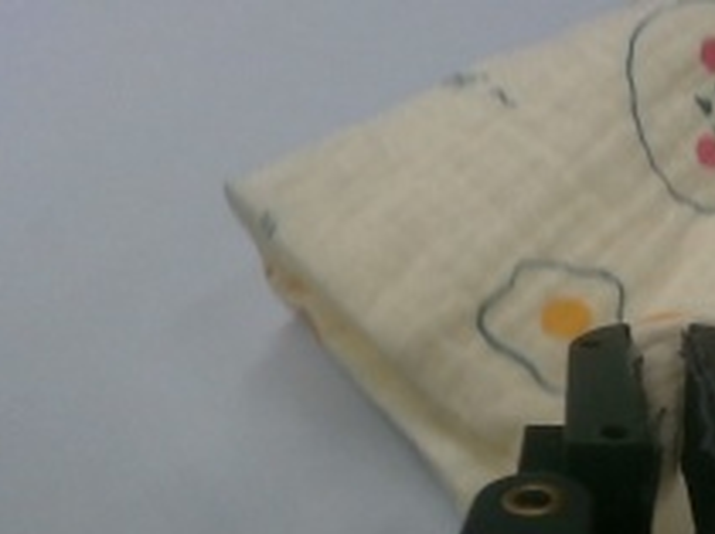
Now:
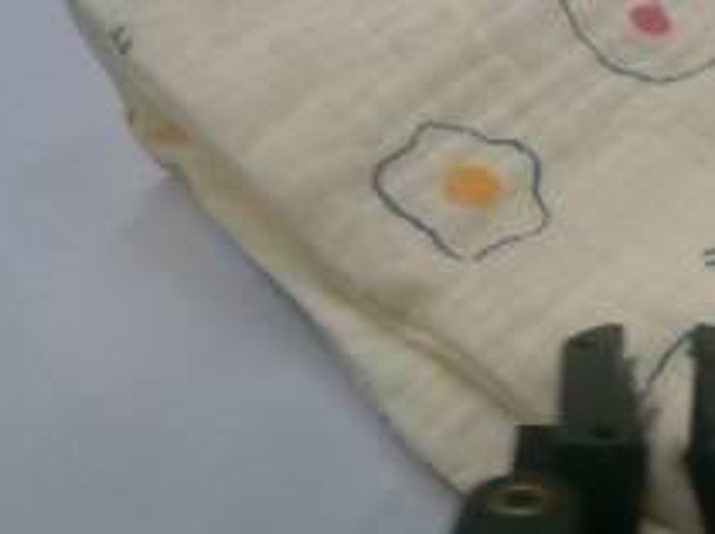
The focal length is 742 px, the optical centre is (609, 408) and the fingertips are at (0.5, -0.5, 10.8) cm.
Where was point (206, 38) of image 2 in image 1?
[334, 215]
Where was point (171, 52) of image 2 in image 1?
[307, 231]
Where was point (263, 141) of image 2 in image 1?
[381, 301]
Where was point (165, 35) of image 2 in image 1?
[301, 216]
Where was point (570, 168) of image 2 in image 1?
[648, 294]
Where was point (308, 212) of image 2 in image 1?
[419, 362]
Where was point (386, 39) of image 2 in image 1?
[484, 192]
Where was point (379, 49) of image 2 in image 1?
[479, 202]
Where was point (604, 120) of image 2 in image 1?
[673, 248]
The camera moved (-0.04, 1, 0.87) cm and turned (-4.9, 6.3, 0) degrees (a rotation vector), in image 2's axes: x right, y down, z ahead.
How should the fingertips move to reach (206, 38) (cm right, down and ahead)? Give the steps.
Match in image 1: (334, 215)
Lens distortion: small
With the camera's turn undone = (334, 215) rotated by (4.9, -6.3, 0) degrees = (228, 134)
Shift in y = 134 - 38 = 96 px
Pixels from centre = 134 - 408 = -274 px
Depth = (focal length · move down - pixels from centre · move ahead) / shift = (742 · 1 - (-274) · 0.87) / 96 = (742 - (-238.38)) / 96 = 980.38 / 96 = 10.2 cm
Right of the camera = (x - centre x) · depth / focal length = (206 - 609) · 10.2 / 742 = -5.5 cm
Down from the camera = (y - centre y) · depth / focal length = (38 - 408) · 10.2 / 742 = -5.1 cm
From the fingertips = (right, down, depth) - fingertips = (-5.5, -5.1, 10.2) - (0.5, -0.5, 10.8) = (-6.0, -4.6, -0.6) cm
Would the fingertips close on that exact spot? no
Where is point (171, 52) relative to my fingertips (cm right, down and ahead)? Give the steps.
Match in image 1: (307, 231)
Lens distortion: small
With the camera's turn undone = (307, 231) rotated by (4.9, -6.3, 0) degrees = (198, 151)
Shift in y = 151 - 52 = 99 px
Pixels from centre = 151 - 408 = -257 px
Depth = (focal length · move down - pixels from centre · move ahead) / shift = (742 · 1 - (-257) · 0.87) / 99 = (742 - (-223.59)) / 99 = 965.59 / 99 = 9.8 cm
Right of the camera = (x - centre x) · depth / focal length = (171 - 609) · 9.8 / 742 = -5.8 cm
Down from the camera = (y - centre y) · depth / focal length = (52 - 408) · 9.8 / 742 = -4.7 cm
From the fingertips = (right, down, depth) - fingertips = (-5.8, -4.7, 9.8) - (0.5, -0.5, 10.8) = (-6.3, -4.2, -1.0) cm
Would the fingertips close on that exact spot? no
